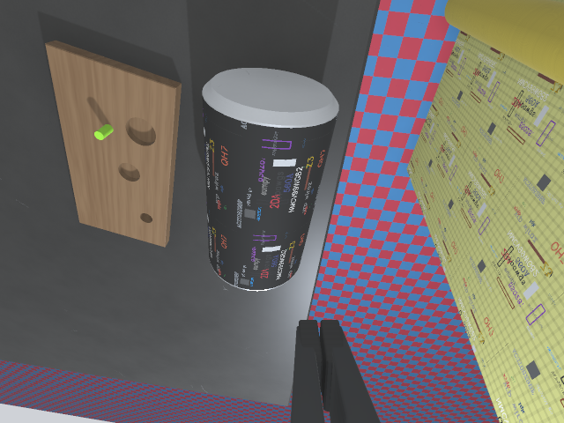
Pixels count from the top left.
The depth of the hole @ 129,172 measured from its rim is 0.004 meters.
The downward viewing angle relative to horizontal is 50°.
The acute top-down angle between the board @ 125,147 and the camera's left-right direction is 73°.
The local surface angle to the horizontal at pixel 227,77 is 90°.
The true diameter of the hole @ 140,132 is 0.020 meters.
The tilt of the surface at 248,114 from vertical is 44°.
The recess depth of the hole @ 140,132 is 0.005 meters.
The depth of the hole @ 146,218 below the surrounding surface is 0.006 meters.
